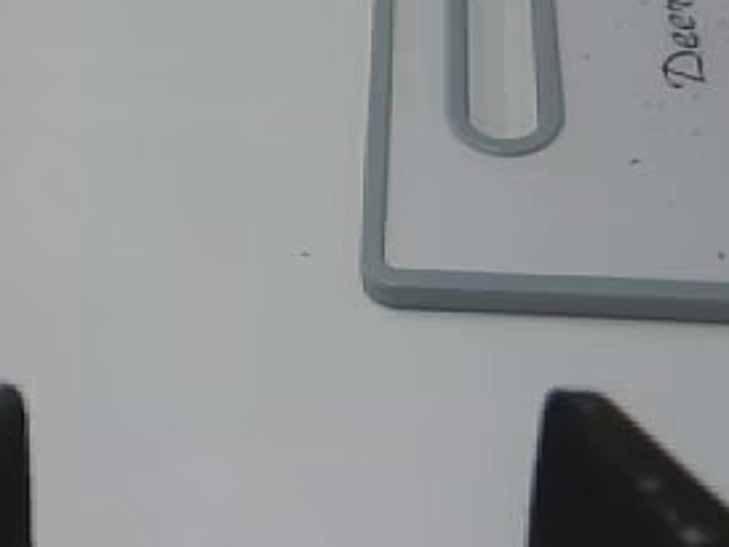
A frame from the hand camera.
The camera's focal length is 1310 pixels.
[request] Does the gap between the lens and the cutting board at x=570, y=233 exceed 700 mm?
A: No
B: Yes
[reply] A
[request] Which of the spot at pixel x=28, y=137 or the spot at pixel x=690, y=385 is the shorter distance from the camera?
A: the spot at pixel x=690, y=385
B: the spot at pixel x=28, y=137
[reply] A
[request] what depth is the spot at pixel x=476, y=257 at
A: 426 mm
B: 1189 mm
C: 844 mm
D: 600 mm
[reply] A
